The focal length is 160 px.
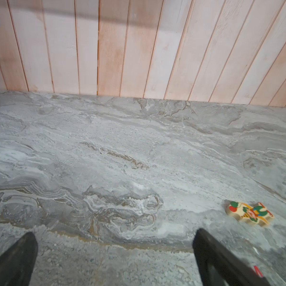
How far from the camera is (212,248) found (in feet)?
0.271

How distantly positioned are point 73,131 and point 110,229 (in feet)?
0.600

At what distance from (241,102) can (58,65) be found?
1.859 ft

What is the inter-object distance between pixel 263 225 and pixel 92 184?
0.751 feet

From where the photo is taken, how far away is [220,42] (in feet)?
1.504

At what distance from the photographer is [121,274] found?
0.152 metres

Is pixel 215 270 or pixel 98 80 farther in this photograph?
pixel 98 80

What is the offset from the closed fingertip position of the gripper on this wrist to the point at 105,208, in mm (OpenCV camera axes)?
(-31, 25, 105)

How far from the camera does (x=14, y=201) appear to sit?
17.1cm

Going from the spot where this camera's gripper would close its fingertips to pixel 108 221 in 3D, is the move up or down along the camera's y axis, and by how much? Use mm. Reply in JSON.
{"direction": "down", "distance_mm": 34}

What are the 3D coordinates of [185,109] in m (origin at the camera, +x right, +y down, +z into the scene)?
(0.103, -0.079, 0.441)

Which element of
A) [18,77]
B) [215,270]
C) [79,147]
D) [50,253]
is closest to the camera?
[215,270]

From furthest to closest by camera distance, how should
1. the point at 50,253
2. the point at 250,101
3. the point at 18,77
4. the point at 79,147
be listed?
the point at 250,101 > the point at 18,77 > the point at 79,147 > the point at 50,253

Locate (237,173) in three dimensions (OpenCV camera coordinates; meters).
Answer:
(0.155, 0.048, 0.302)

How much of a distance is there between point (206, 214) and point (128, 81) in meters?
0.358

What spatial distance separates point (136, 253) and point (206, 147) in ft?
0.764

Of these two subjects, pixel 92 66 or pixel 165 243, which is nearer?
pixel 165 243

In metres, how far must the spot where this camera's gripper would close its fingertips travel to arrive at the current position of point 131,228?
0.105

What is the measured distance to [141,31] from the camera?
393mm

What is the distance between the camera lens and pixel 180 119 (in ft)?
1.314

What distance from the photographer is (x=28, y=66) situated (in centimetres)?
36.3

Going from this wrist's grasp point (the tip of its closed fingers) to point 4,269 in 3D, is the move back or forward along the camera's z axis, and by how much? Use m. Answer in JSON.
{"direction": "back", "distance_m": 0.034}

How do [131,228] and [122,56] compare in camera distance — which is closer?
[131,228]

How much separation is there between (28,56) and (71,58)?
0.105 metres

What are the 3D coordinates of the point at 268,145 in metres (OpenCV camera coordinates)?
(0.259, 0.005, 0.392)

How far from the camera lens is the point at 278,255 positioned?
0.211 metres

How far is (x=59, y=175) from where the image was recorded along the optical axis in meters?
0.212
